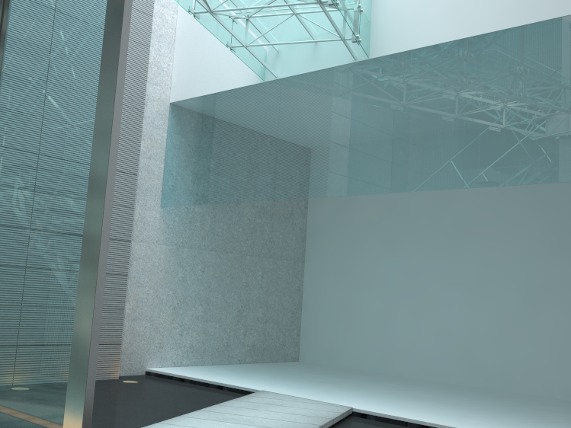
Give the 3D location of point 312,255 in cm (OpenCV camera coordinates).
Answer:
(33, 51, 832)

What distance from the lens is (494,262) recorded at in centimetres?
677

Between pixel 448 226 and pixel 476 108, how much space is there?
2727 millimetres

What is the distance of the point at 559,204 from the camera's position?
642 centimetres

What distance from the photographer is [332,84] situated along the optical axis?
5.47m

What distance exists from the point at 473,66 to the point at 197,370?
3888 millimetres

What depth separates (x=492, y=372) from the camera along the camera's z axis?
261 inches

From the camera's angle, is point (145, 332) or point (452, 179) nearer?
point (452, 179)

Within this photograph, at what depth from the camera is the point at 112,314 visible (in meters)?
6.06

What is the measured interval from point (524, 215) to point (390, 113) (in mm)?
2345

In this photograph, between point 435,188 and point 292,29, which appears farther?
point 292,29

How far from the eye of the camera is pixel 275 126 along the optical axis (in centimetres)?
583

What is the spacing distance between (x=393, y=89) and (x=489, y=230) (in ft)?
8.01

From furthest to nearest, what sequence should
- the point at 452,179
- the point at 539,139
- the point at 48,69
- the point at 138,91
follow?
1. the point at 138,91
2. the point at 452,179
3. the point at 539,139
4. the point at 48,69

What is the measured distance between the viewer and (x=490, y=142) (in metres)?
4.50

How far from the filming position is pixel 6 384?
85.2 inches

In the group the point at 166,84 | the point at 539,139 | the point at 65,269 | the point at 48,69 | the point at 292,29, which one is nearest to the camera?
the point at 65,269

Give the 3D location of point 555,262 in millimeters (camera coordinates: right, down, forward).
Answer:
(2548, 457, 6378)

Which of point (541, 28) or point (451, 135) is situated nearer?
point (541, 28)

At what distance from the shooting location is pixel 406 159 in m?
4.91

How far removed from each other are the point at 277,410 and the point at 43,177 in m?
2.90

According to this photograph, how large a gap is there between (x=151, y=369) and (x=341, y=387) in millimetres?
1831

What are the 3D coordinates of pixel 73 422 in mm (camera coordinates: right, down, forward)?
(-588, 579, 1882)
